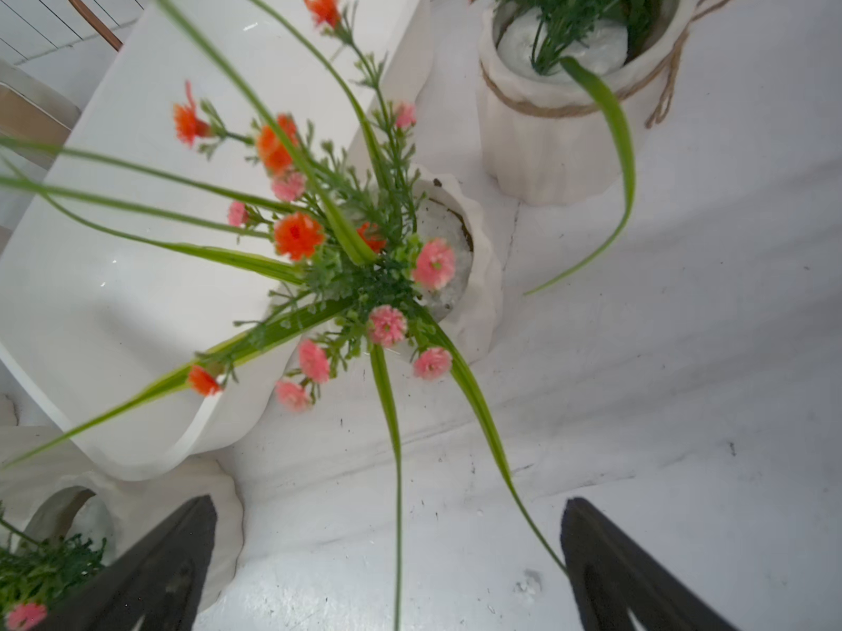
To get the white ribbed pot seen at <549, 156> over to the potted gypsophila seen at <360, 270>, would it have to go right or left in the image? Left
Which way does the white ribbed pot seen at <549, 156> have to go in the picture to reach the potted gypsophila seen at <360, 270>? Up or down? Down
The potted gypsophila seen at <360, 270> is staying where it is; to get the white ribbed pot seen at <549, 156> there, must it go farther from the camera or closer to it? Closer
